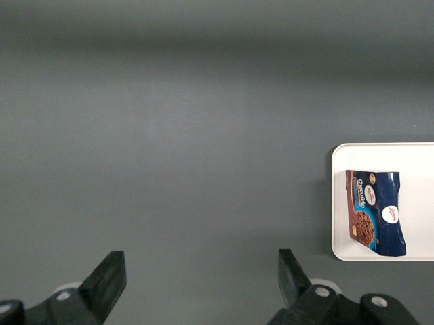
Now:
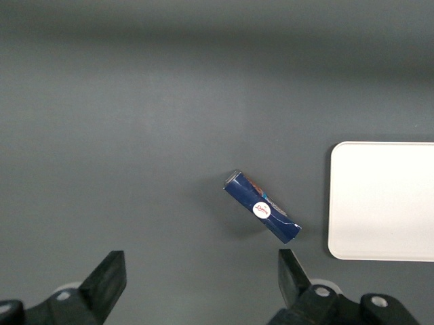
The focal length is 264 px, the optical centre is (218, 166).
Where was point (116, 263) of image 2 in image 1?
on the gripper
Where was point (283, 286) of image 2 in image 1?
on the gripper
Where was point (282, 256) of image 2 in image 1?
on the gripper
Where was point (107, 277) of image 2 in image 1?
on the gripper
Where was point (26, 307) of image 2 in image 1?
on the gripper
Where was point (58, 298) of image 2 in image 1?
on the gripper
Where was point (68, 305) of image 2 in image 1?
on the gripper
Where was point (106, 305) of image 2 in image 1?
on the gripper
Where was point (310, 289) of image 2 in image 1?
on the gripper
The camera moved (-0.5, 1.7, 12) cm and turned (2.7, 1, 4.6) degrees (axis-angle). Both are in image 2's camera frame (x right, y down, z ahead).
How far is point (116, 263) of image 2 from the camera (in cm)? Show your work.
In image 1: it moves with the camera, so can't triangulate
Depth by eye ≈ 13.9 cm
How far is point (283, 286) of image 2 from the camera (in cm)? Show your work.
In image 1: it moves with the camera, so can't triangulate
Depth by eye ≈ 13.7 cm
